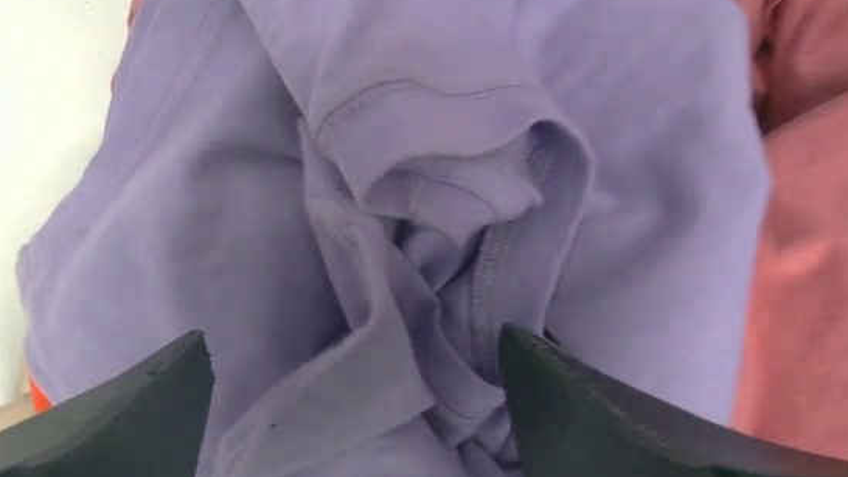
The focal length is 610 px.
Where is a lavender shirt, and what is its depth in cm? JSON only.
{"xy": [406, 76], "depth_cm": 14.9}
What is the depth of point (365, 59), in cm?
14.8
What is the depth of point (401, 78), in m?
0.149
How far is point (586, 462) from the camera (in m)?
0.094
